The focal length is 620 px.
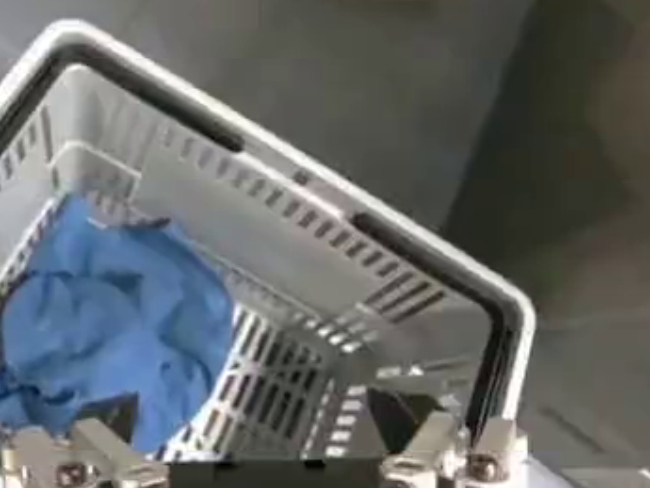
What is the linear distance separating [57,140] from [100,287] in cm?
13.6

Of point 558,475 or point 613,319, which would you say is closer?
point 613,319

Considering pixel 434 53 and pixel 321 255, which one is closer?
pixel 321 255

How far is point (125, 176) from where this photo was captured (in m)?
0.572

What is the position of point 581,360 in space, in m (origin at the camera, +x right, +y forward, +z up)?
(0.227, 0.594, -0.106)

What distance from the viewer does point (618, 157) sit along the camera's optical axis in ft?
1.993

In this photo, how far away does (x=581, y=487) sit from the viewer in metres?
0.763

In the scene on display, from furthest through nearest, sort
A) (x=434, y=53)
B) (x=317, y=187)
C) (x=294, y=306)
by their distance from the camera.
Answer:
1. (x=434, y=53)
2. (x=294, y=306)
3. (x=317, y=187)

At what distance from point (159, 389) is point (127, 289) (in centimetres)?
10.0

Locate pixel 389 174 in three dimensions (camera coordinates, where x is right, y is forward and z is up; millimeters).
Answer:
(80, 841, 91)

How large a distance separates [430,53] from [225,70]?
32.1 cm

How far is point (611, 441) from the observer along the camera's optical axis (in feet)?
2.169

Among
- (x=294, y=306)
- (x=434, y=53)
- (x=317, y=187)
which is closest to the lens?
(x=317, y=187)

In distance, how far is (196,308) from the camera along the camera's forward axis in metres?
0.599

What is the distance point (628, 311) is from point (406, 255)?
188 millimetres

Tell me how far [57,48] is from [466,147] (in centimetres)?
60.7

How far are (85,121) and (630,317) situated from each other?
0.478 metres

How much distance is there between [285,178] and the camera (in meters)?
0.497

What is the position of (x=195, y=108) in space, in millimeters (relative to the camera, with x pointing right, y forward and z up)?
(-100, 467, 103)

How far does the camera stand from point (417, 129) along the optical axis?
34.88 inches

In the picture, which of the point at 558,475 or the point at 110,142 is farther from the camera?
the point at 558,475

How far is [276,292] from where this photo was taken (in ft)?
2.116

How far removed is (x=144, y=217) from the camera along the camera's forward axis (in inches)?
24.21
